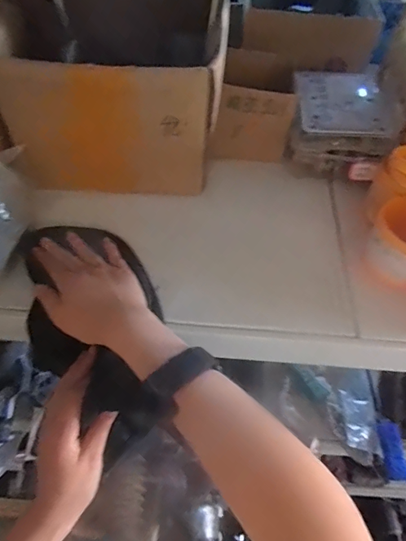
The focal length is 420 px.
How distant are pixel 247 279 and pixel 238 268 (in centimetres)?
1.9

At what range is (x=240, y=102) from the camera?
0.506 meters

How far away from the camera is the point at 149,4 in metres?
0.452

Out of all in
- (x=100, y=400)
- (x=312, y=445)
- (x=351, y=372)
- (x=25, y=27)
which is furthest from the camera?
(x=351, y=372)

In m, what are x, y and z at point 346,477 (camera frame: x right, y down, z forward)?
(0.343, 0.494, 0.987)

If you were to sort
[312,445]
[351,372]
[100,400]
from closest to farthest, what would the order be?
1. [100,400]
2. [312,445]
3. [351,372]

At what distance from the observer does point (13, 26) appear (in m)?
0.442

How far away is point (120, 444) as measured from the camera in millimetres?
411

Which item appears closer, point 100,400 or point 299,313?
point 100,400

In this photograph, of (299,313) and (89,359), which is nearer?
(89,359)

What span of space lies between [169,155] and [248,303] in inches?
8.46

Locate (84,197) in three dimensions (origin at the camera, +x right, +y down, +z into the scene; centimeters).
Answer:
(-14.6, -9.0, 51.8)

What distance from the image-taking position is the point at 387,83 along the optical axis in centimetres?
55.1

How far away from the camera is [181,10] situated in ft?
1.540

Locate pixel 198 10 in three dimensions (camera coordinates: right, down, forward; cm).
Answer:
(-0.4, -29.9, 47.5)

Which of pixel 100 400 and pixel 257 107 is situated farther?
pixel 257 107

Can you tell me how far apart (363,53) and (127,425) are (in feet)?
2.139

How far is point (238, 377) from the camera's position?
0.725 m

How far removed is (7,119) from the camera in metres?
0.443

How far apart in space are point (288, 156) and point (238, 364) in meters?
0.364

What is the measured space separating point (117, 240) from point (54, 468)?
0.236 m

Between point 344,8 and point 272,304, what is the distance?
49.2 cm

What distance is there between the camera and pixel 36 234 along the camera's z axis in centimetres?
46.6
